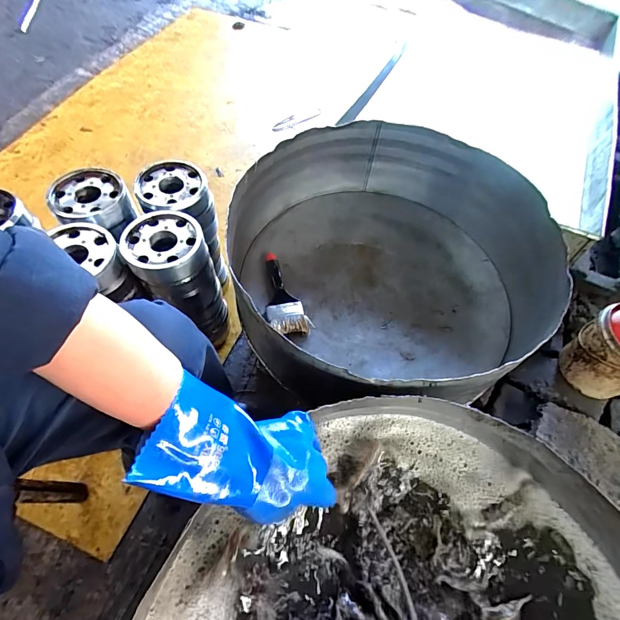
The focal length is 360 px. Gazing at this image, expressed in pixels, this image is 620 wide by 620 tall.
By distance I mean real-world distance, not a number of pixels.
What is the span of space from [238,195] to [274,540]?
534mm

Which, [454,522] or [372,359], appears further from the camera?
[372,359]

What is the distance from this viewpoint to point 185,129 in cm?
122.2

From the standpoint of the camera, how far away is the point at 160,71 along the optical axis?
1.36 m

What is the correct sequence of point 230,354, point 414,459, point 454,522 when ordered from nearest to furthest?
point 454,522, point 414,459, point 230,354

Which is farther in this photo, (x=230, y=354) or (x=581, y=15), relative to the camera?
(x=581, y=15)

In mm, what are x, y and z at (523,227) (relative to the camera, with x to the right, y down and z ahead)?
(427, -166, 722)

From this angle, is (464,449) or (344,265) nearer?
(464,449)

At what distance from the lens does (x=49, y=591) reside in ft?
2.04

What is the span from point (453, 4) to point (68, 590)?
2.10 metres

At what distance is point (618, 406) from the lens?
31.59 inches

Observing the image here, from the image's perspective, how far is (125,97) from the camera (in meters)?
1.25

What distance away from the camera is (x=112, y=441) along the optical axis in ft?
1.34

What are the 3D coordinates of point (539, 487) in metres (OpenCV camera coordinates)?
(0.306, 0.237, 0.481)

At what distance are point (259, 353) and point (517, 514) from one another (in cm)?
45.0

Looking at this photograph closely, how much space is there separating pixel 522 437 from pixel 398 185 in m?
0.61

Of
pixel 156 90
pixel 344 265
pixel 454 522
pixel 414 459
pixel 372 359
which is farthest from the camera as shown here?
pixel 156 90

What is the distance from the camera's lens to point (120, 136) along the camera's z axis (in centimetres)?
115.6

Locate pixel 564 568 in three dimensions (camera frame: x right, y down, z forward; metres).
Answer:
(0.312, 0.317, 0.443)

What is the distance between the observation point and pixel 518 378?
32.74 inches

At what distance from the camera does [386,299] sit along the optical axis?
29.40 inches

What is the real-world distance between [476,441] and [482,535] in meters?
0.11

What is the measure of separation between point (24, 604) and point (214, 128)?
50.69 inches
